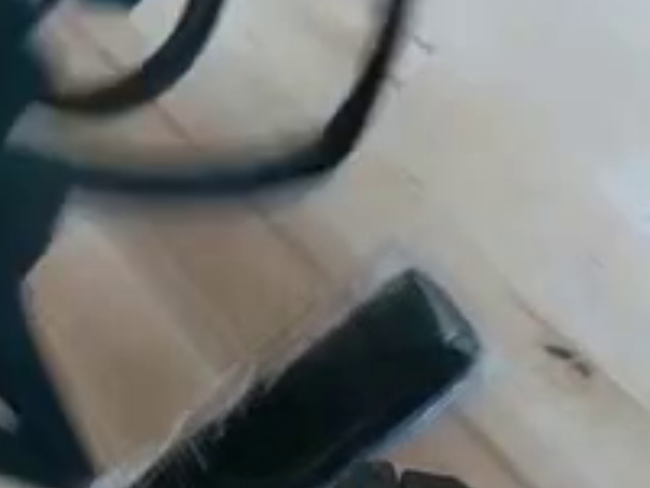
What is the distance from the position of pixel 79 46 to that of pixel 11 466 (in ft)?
0.40

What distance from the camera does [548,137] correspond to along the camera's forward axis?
0.23 m

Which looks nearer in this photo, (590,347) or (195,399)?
(590,347)

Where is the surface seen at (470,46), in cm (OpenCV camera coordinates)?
(3.2, -4.4, 23.9)

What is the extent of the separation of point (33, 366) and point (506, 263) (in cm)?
10.0

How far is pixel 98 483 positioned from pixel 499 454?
9.7 cm

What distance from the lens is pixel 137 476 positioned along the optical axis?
24.5 cm

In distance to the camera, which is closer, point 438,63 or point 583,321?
point 583,321

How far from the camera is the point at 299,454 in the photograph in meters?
0.23

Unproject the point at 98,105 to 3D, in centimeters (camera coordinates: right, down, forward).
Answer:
(-5.8, -3.5, 27.2)

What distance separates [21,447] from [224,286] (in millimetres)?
65

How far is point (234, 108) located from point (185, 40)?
22 mm

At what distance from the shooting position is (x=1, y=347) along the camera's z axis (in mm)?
193

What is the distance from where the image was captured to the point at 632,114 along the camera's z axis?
0.22m

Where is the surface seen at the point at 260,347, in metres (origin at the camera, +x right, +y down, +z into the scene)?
(-0.015, 0.024, 0.242)

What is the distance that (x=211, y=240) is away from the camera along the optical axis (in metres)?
0.25

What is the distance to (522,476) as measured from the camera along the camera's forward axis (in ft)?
0.70

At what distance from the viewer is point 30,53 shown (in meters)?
0.12

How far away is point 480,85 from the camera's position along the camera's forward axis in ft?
0.78

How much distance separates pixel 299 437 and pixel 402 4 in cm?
10.2
